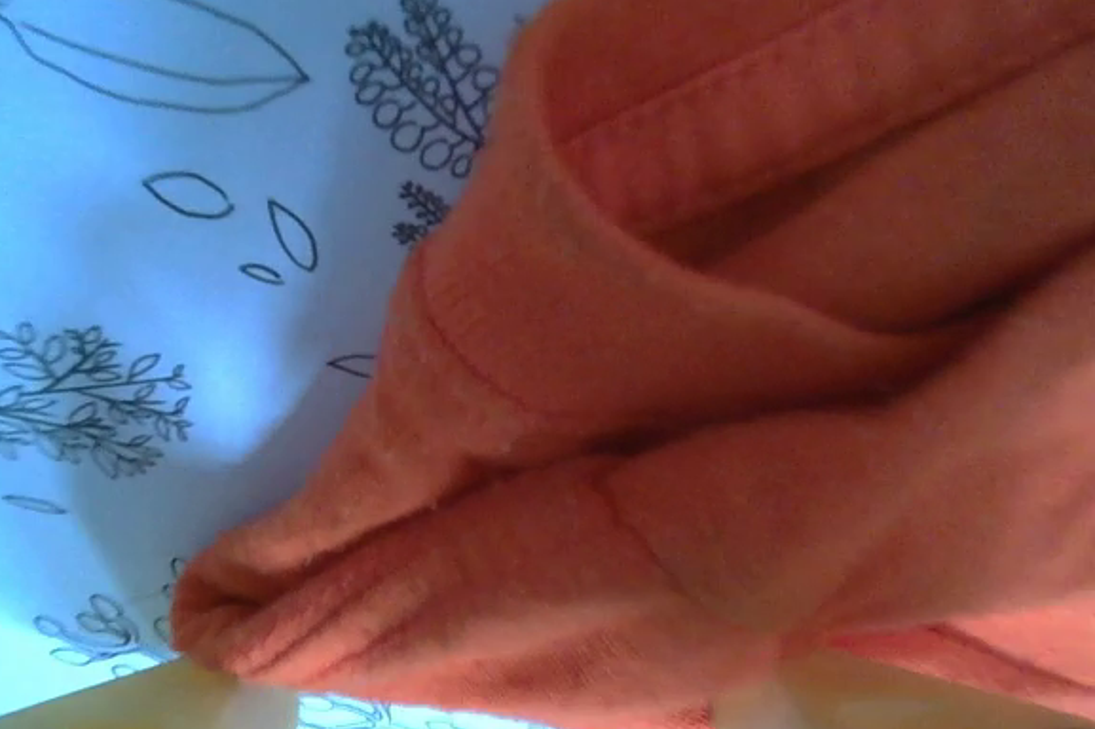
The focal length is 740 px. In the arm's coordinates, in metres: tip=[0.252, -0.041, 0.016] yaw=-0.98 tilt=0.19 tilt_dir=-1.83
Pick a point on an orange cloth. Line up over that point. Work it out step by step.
Orange cloth: at (729, 397)
Spot straight below the gripper: (508, 664)
Gap right in the picture ≈ 0.016 m
Gap up in the picture ≈ 0.048 m
Picture right, in the arm's axes = (cos(yaw), sin(yaw)) = (cos(-0.98), sin(-0.98)) = (0.557, -0.830)
Picture up, in the arm's axes = (-sin(yaw), cos(yaw)) = (0.830, 0.557)
Move = gap right × picture right + gap up × picture up = 0.016 × (0.557, -0.830) + 0.048 × (0.830, 0.557) = (0.049, 0.013) m
Target = tip + move = (0.252, -0.041) + (0.049, 0.013) = (0.301, -0.028) m
Distance to move = √(0.049² + 0.013²) = 0.051 m
Lined up already (within 0.02 m)? 0.051 ≥ 0.02, so no
